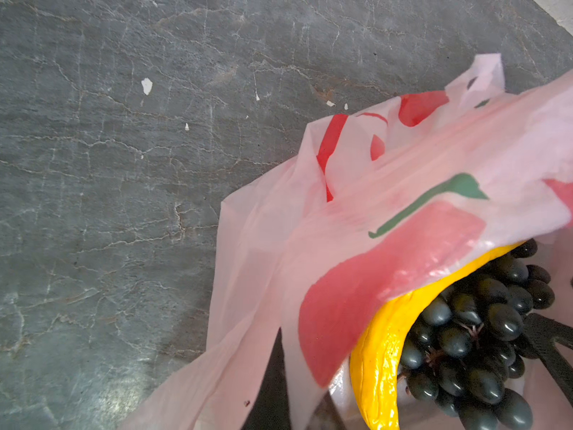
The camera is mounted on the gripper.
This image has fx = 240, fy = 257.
Which is the more faraway one, the surface at [64, 19] or the surface at [568, 35]?
the surface at [568, 35]
Which is the more faraway one, the surface at [490, 390] or the surface at [435, 74]?
the surface at [435, 74]
Which is the more faraway one, the surface at [205, 344] or the surface at [369, 66]?
the surface at [369, 66]
Range to the surface at [439, 21]? Answer in cm. Round it.
around 23 cm
Roughly how far is the surface at [568, 35] from the surface at [205, 344] in the actual scene? Answer in cm. Round it.
around 53 cm
How far apart, point to point, are the surface at [369, 66] and the surface at [490, 390]? Answer in cm. Round it.
around 23 cm
